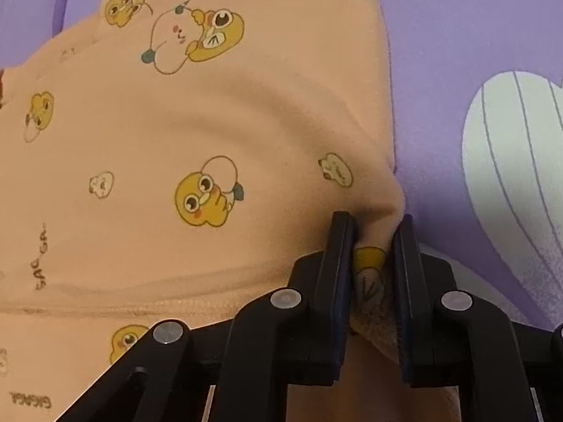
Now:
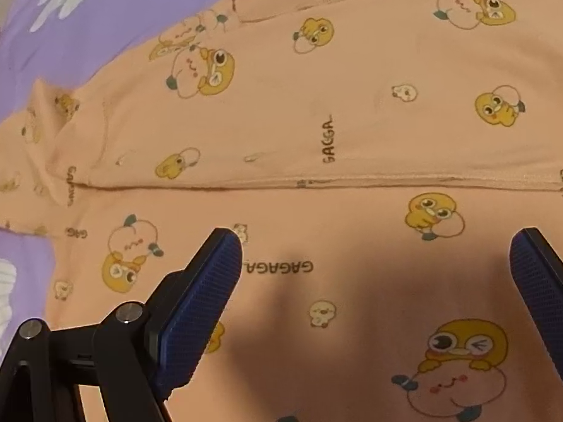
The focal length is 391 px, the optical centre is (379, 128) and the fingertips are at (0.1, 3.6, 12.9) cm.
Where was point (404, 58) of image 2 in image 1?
[107, 133]
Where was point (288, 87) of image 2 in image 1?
[18, 189]
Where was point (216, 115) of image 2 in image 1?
out of view
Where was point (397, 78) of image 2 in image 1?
[97, 165]
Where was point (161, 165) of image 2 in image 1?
out of view
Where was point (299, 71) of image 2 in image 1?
[26, 166]
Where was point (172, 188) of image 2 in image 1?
out of view
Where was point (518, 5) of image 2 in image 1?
[250, 15]
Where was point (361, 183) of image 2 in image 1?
[66, 315]
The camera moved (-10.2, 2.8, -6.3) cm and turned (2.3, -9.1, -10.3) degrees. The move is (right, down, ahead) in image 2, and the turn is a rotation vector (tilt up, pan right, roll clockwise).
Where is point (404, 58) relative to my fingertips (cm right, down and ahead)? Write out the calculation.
In image 1: (107, 133)
Lens distortion: too large to triangulate
Estimated depth ~ 21.1 cm
Right of the camera = (x - centre x) * depth / focal length = (404 - 379) * 21.1 / 391 = 1.3 cm
Down from the camera = (y - centre y) * depth / focal length = (58 - 128) * 21.1 / 391 = -3.8 cm
From the fingertips = (right, down, depth) - fingertips = (1.3, -3.8, 21.1) - (0.1, 3.6, 12.9) = (1.2, -7.4, 8.2) cm
If I closed now, would that point be between the fingertips? no
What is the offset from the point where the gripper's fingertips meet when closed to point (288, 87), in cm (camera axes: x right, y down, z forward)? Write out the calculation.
In image 1: (18, 189)
Lens distortion: too large to triangulate
Estimated depth ~ 21.4 cm
Right of the camera = (x - centre x) * depth / focal length = (288 - 379) * 21.4 / 391 = -5.0 cm
Down from the camera = (y - centre y) * depth / focal length = (87 - 128) * 21.4 / 391 = -2.2 cm
From the fingertips = (right, down, depth) - fingertips = (-5.0, -2.2, 21.4) - (0.1, 3.6, 12.9) = (-5.1, -5.8, 8.5) cm
If I closed now, would that point be between the fingertips? no
